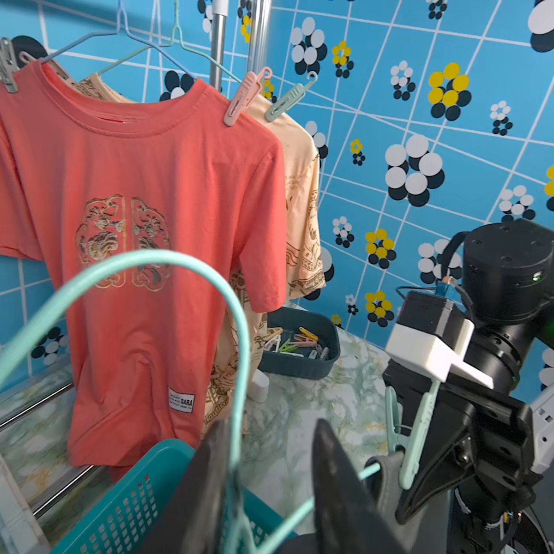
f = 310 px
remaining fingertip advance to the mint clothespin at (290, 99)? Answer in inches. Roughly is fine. 15 inches
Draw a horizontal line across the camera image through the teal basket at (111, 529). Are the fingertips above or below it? above
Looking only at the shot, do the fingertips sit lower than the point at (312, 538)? no
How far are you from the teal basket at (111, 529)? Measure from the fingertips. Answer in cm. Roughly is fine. 5 centimeters
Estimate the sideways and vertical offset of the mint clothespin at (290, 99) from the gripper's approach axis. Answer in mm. 35 millimeters to the right, then 81 millimeters up
